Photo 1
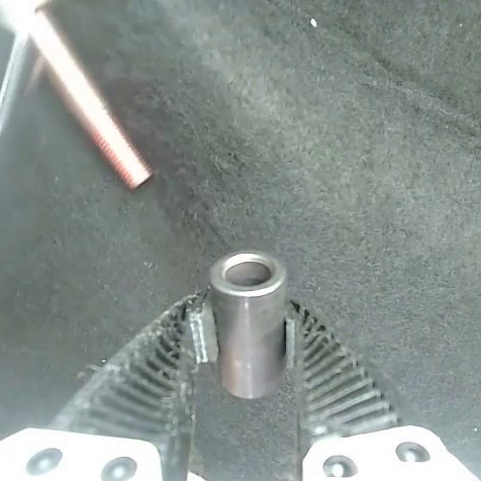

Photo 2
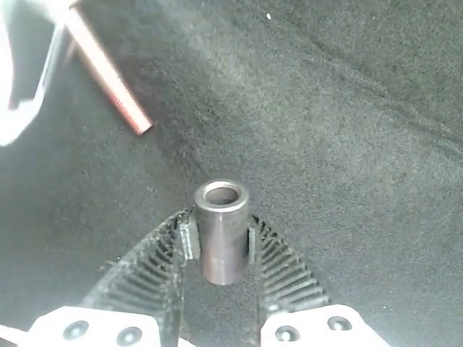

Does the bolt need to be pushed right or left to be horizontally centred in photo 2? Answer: right
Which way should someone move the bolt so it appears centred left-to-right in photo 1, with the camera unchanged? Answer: right
